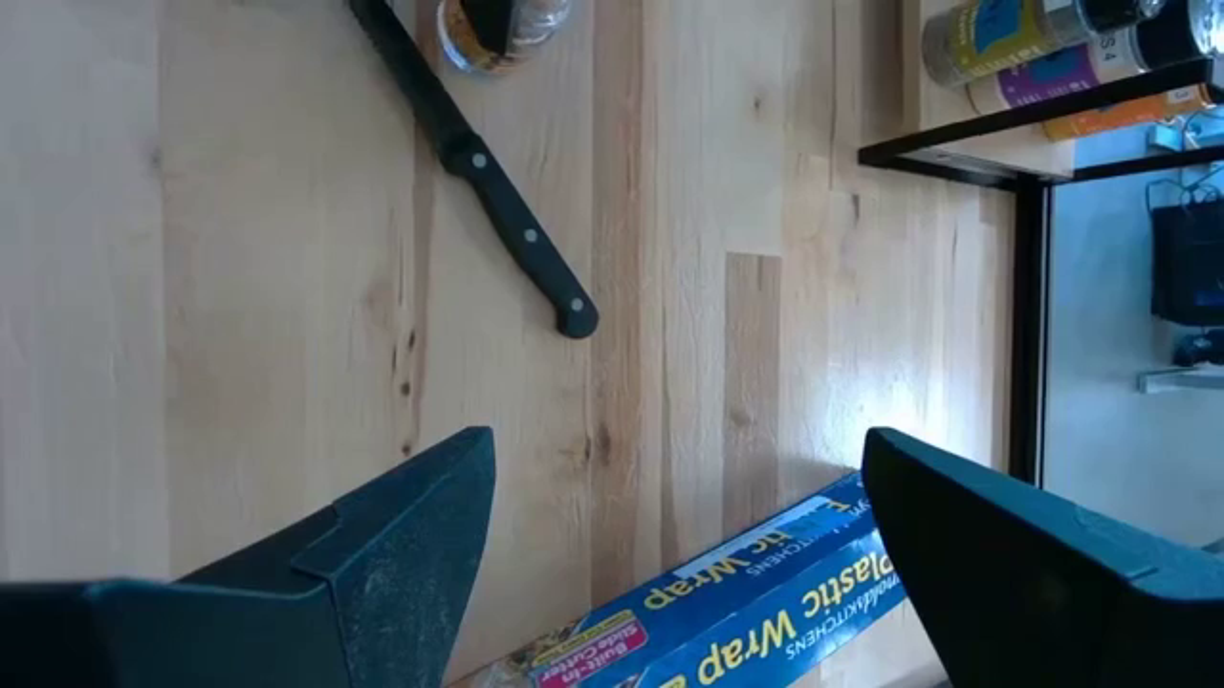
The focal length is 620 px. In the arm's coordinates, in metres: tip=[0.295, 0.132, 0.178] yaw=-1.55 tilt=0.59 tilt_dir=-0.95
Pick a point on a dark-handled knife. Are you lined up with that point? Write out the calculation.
Dark-handled knife: at (465, 155)
Spot straight below the gripper: (439, 372)
Error right in the image ~ 0.010 m
Error up in the image ~ 0.094 m
Image right, in the arm's axes = (cos(yaw), sin(yaw)) = (cos(-1.55), sin(-1.55)) = (0.021, -1.000)
Image up, in the arm's axes = (-sin(yaw), cos(yaw)) = (1.000, 0.021)
Move = error right * image right + error up * image up = 0.010 * (0.021, -1.000) + 0.094 * (1.000, 0.021) = (0.094, -0.008) m
Target = tip + move = (0.295, 0.132) + (0.094, -0.008) = (0.389, 0.124) m
Length of the move = sqrt(0.094**2 + (-0.008)**2) = 0.094 m
Lined up (within 0.02 m)? 0.094 >= 0.02, so no
